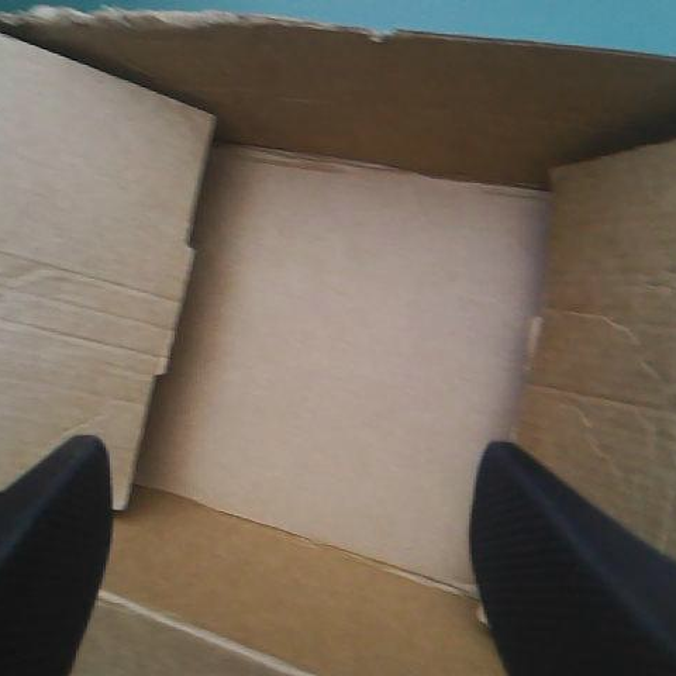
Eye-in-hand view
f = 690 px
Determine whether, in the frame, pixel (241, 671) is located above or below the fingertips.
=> below
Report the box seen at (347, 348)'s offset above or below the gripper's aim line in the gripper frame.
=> 0.062 metres down
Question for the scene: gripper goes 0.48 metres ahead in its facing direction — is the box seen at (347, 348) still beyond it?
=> no
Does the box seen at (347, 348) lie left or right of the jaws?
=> right
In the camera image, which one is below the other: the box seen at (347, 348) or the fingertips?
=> the fingertips
